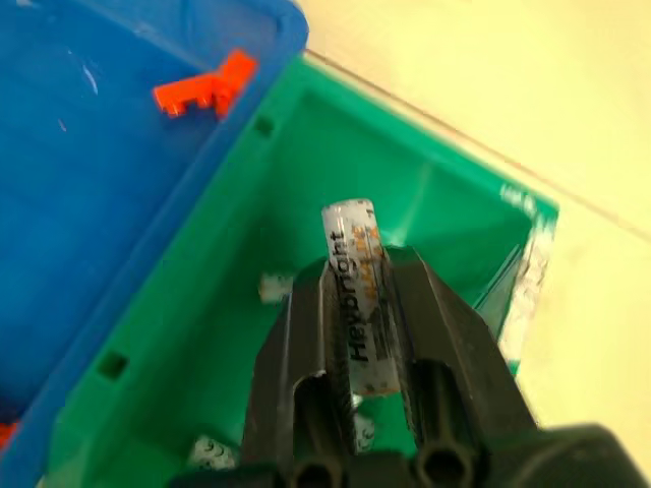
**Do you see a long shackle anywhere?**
no

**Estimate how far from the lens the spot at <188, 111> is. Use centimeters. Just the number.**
21.2

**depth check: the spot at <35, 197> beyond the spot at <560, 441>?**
yes

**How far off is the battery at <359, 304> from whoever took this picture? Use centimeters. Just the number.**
9.4

